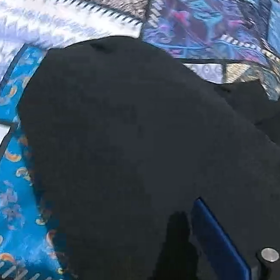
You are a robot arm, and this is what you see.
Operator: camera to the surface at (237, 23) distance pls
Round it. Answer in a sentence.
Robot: The range from the camera to the surface at (237, 23) is 38 cm.
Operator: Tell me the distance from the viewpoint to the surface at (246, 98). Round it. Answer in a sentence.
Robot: The camera is separated from the surface at (246, 98) by 31 cm.
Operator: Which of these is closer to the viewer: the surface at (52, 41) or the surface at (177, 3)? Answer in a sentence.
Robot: Between the surface at (177, 3) and the surface at (52, 41), the nearer to the camera turns out to be the surface at (52, 41).
